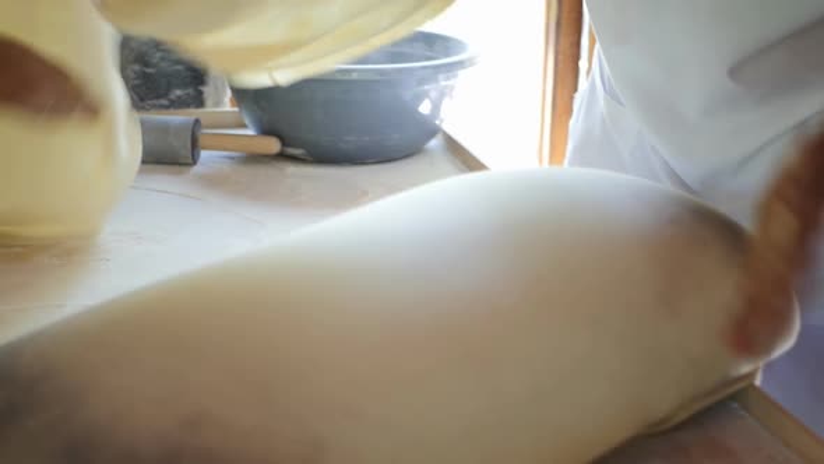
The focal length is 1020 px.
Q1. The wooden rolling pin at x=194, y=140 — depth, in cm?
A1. 159.6

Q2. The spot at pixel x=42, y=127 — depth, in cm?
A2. 119.7

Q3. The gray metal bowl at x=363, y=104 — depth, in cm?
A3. 150.9

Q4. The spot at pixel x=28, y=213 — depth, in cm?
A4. 128.3

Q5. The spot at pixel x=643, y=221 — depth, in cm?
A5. 107.3

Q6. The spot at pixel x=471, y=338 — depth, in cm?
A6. 98.8

